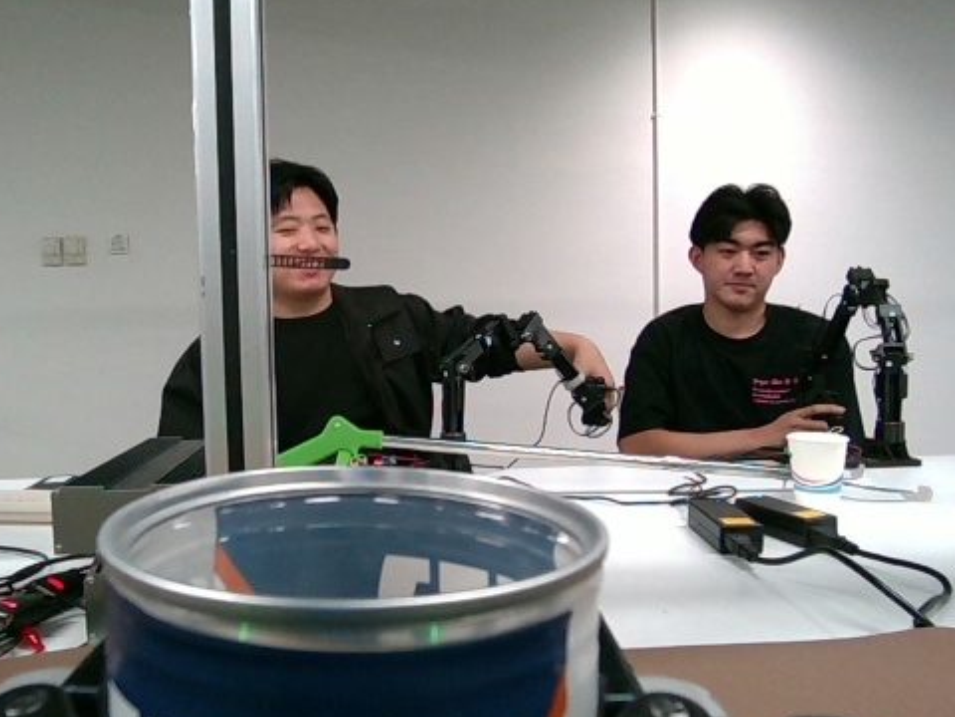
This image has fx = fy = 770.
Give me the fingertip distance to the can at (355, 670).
approximately 78 millimeters

